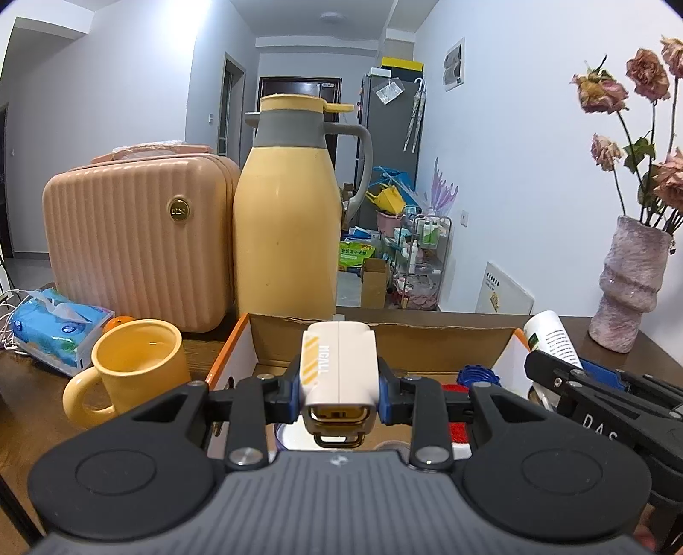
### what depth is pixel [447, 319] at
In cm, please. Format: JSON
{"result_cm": 50.7}

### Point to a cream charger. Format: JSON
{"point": [340, 367]}

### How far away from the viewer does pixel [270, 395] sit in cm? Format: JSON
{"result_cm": 10.1}

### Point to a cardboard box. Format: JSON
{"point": [384, 337]}

